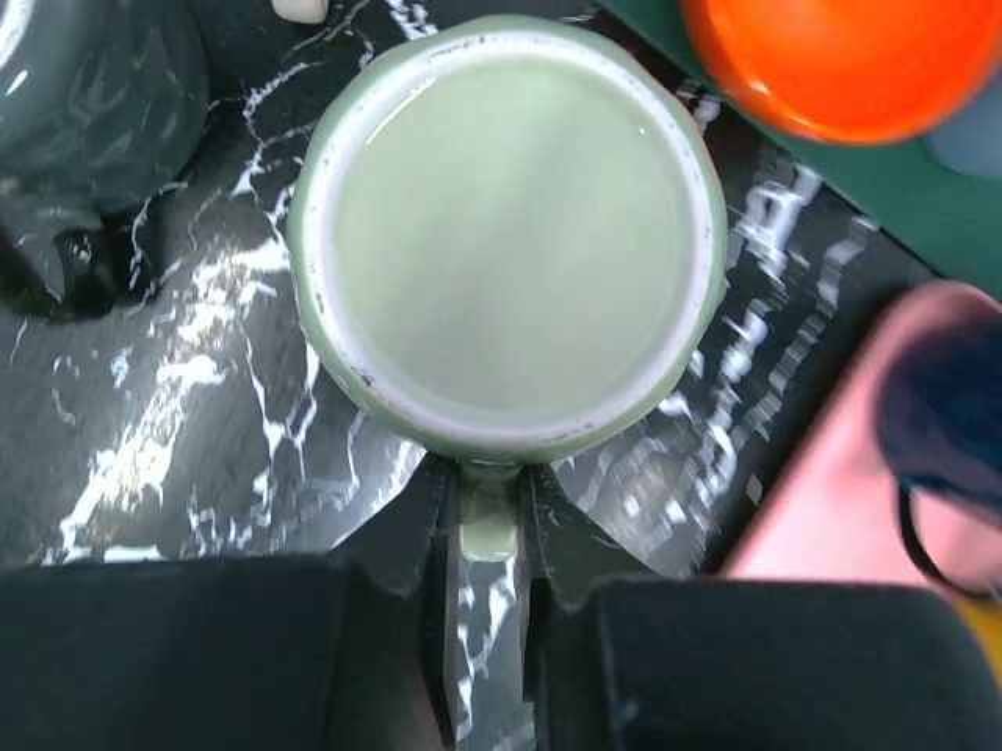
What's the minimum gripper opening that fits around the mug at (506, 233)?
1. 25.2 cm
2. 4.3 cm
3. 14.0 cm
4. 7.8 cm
4.

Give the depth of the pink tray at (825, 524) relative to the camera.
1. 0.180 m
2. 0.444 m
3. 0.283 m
3.

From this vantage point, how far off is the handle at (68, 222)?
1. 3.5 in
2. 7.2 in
2.

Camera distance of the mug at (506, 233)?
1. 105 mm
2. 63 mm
1.

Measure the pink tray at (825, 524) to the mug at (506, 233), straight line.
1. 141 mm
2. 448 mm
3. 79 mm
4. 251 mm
4.

